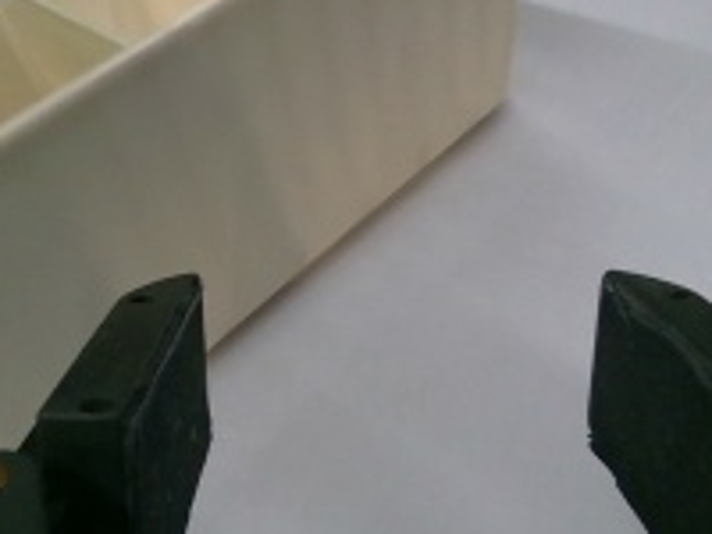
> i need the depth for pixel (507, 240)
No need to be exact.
It's about 22 centimetres away.
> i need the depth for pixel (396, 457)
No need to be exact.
It's about 18 centimetres away.
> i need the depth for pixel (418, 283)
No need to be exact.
It's about 21 centimetres away.
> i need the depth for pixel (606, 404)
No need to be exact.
It's about 9 centimetres away.
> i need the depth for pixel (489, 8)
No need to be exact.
It's about 22 centimetres away.
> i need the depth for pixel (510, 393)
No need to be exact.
It's about 19 centimetres away.
